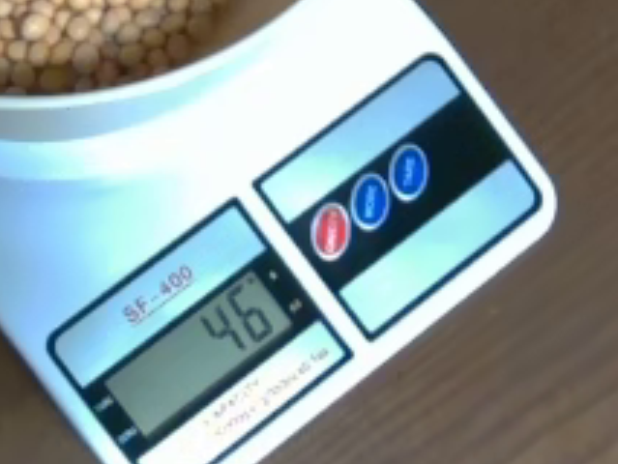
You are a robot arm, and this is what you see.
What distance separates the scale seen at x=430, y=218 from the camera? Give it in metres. 0.284 m
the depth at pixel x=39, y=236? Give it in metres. 0.249 m
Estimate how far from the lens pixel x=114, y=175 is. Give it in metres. 0.258 m
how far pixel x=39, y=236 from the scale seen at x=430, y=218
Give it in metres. 0.111 m
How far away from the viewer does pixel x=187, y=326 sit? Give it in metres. 0.256 m
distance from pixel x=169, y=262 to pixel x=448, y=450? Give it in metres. 0.098 m
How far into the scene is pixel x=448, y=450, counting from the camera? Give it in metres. 0.282 m
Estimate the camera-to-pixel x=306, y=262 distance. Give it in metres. 0.270 m
